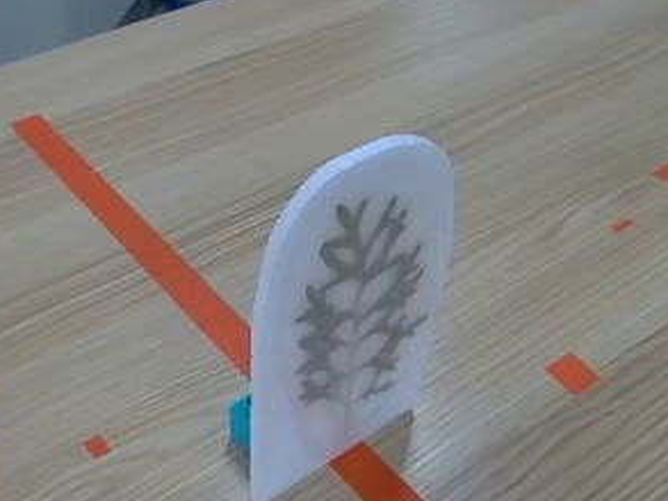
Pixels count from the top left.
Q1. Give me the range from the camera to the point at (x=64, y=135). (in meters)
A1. 0.529 m

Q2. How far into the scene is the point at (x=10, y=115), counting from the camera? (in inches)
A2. 21.3 in

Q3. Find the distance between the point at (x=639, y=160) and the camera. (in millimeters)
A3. 557 mm

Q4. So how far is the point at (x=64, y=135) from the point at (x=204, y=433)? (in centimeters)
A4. 23.4 cm

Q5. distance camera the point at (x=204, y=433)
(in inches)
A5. 14.8 in

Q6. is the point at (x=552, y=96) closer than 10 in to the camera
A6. No

